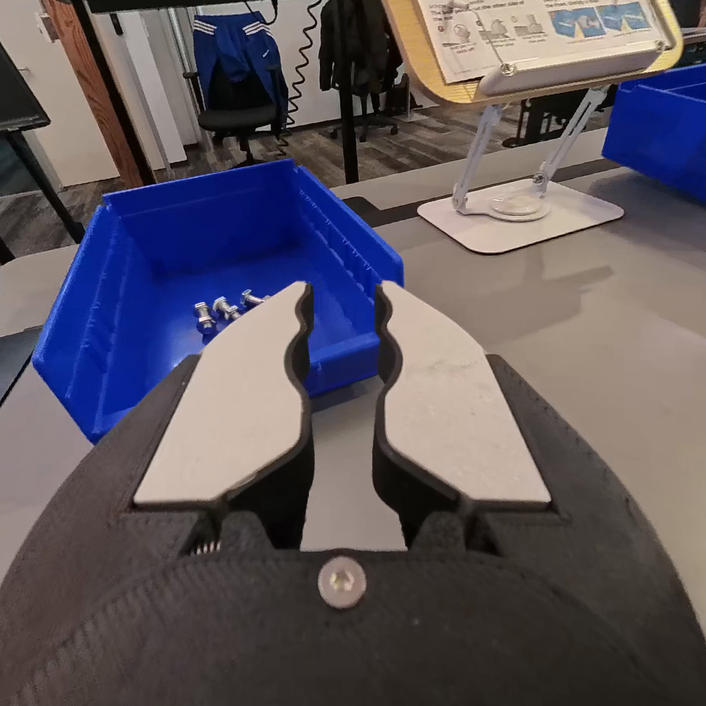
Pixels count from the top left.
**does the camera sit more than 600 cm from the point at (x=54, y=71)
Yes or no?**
no

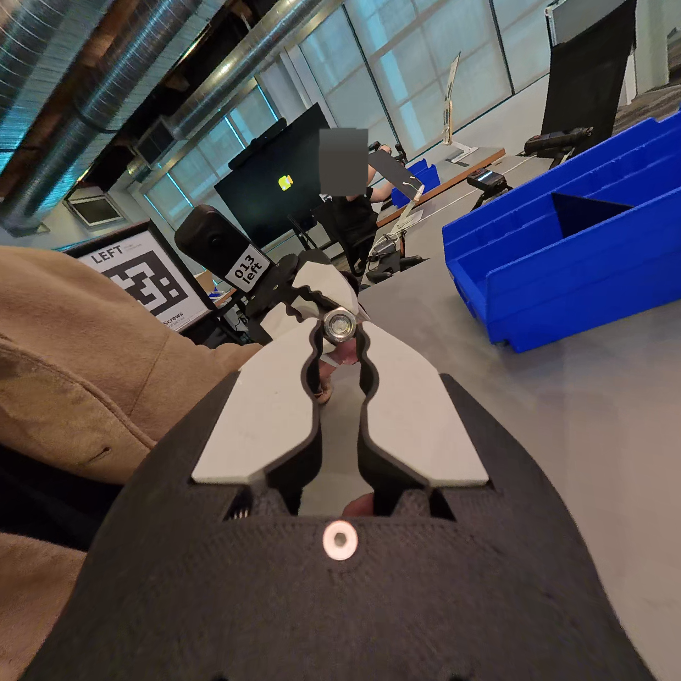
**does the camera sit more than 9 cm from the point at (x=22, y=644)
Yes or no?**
yes

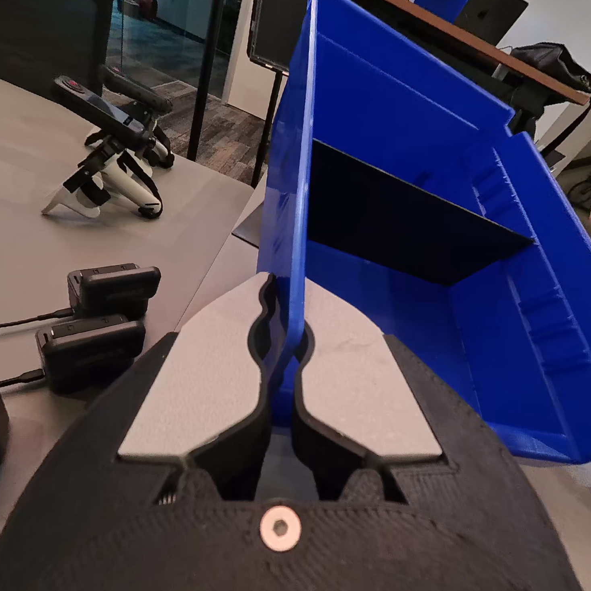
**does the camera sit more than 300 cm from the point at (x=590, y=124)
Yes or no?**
yes

